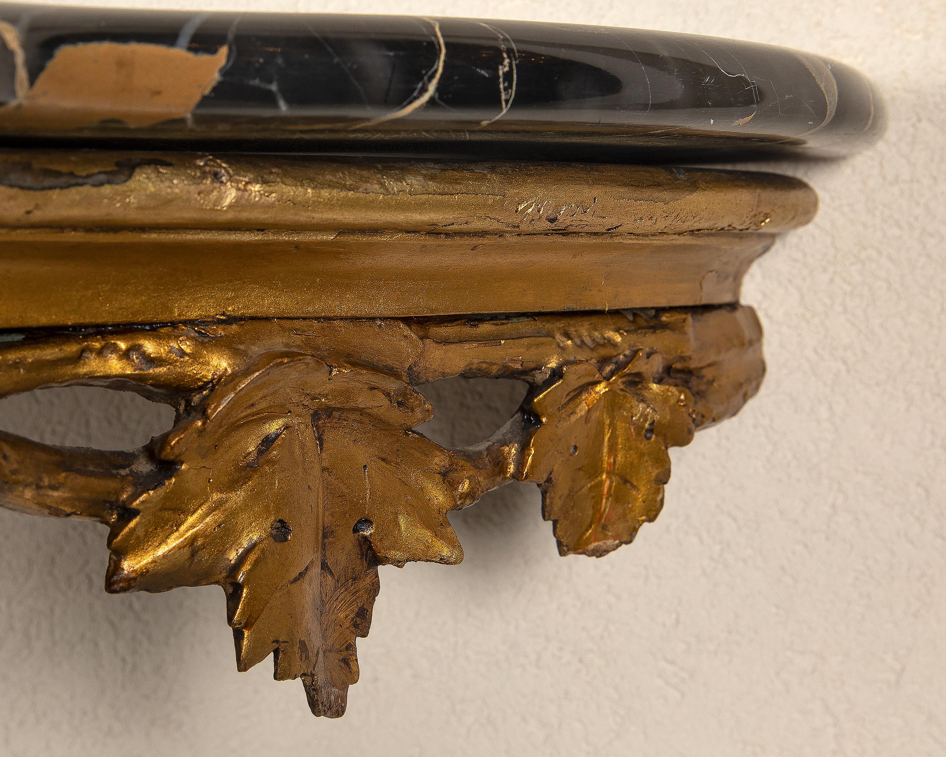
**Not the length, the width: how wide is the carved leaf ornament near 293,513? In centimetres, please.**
6.2

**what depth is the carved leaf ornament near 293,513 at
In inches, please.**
12.6

